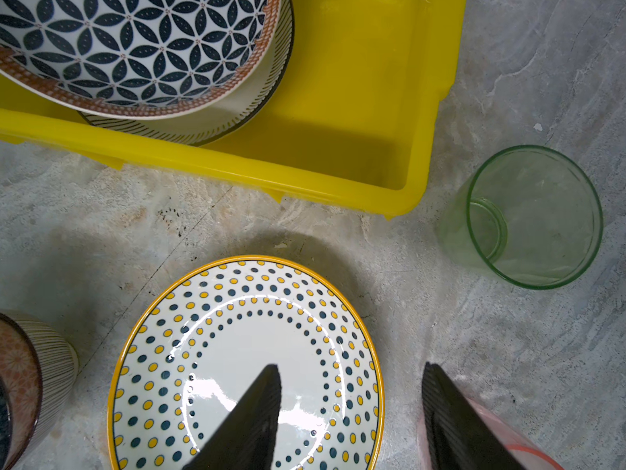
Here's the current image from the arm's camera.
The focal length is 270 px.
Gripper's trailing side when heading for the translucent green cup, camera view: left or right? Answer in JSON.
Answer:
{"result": "left"}
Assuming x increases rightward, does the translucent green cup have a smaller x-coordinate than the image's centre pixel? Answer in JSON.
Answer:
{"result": "no"}
